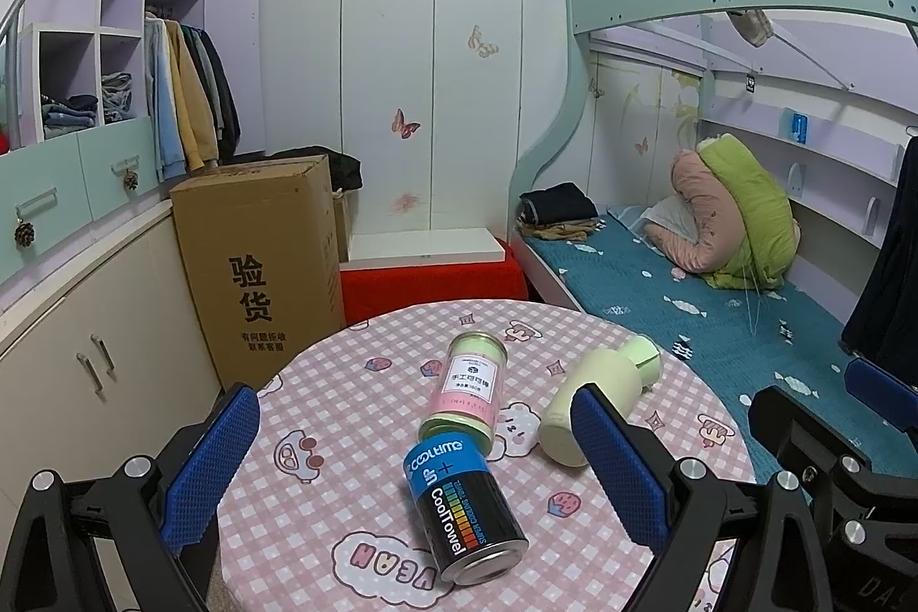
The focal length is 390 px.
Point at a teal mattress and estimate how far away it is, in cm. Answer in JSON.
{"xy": [744, 341], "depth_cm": 89.4}
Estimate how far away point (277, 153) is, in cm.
166.3
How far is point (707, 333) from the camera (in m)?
0.960
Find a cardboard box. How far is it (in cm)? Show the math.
Position in the image: (347, 233)
Opposite edges: (340, 262), (343, 191)
Apparent size = √((343 − 340)² + (262 − 191)²) = 71 px
True size ≈ 29.1 cm
Distance = focal length × true size ÷ apparent size = 390 × 29.1 ÷ 71 = 159.8 cm
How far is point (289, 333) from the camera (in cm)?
122.7
